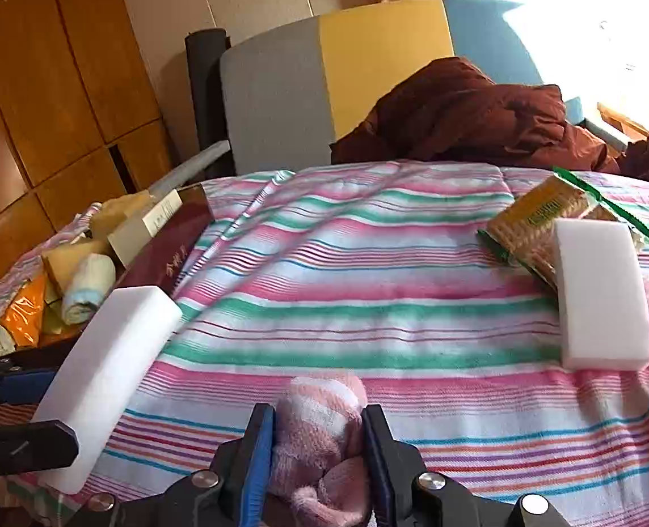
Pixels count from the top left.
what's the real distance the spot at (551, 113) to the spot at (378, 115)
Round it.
approximately 28 cm
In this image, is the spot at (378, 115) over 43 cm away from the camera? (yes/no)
yes
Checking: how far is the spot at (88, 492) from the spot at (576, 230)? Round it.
approximately 35 cm
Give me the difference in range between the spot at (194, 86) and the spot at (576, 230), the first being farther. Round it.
approximately 98 cm
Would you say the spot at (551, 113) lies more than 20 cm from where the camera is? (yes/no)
yes
